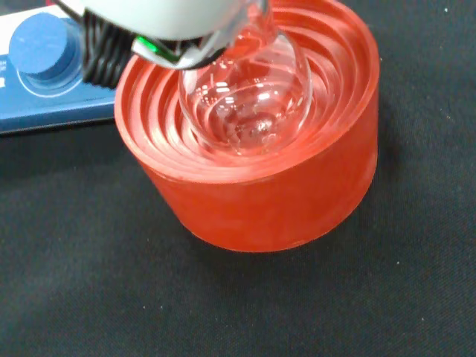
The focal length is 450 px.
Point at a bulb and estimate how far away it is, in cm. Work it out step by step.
Pixel: (245, 104)
Endpoints: (199, 142), (299, 48)
Apparent size = sqrt((299 - 199)**2 + (142 - 48)**2) = 137 px
True size ~ 4.8 cm
Depth = focal length * true size / apparent size = 450 * 4.8 / 137 = 15.8 cm
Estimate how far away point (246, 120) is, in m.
0.16
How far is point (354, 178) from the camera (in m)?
0.16
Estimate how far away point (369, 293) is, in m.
0.15
